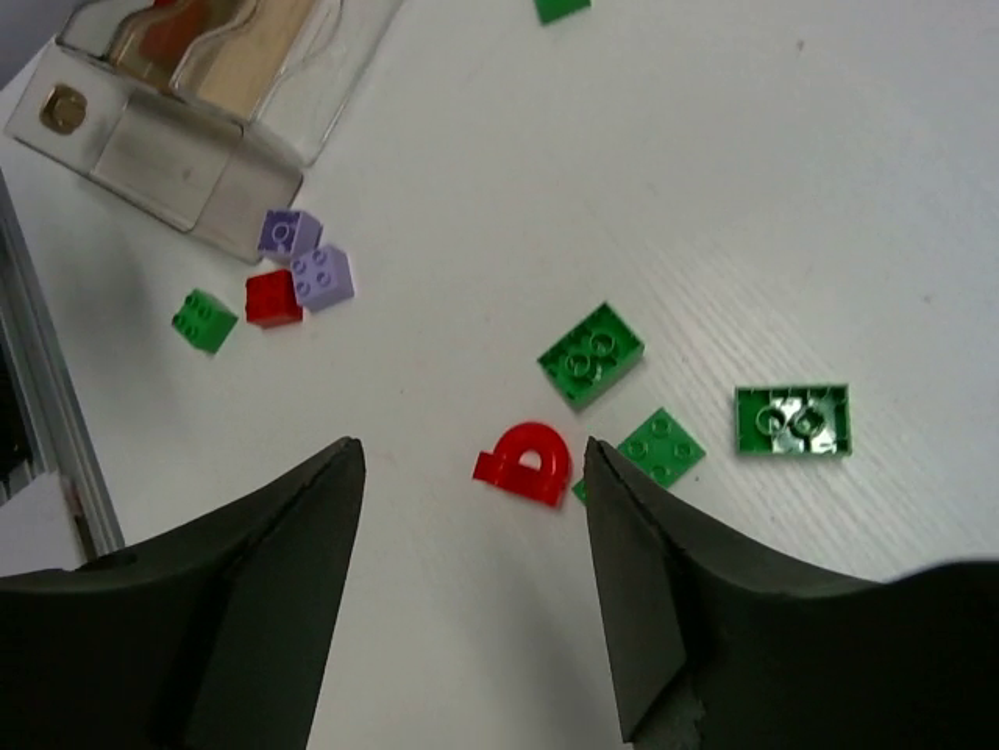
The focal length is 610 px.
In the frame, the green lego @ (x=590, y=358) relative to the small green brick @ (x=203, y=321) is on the right.
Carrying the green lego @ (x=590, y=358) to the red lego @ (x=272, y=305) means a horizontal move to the left in the frame.
